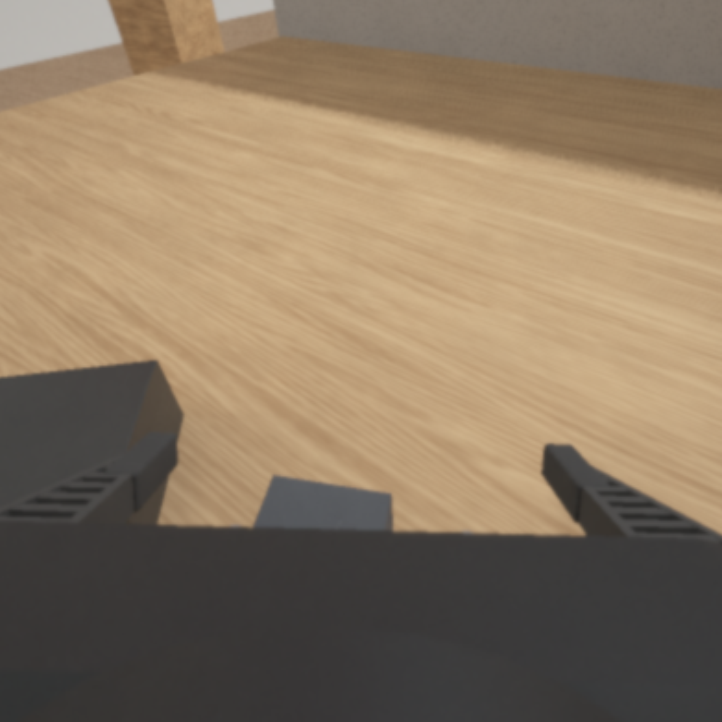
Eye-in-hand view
Query: What two moves in the plane perpendicular to the gripper's axis would put the TCP in line with pixel 93,300?
Result: 162 mm left / 24 mm up
Query: From the fingertips, how far forward (along the gripper axis) is pixel 93,300?
Result: roughly 151 mm
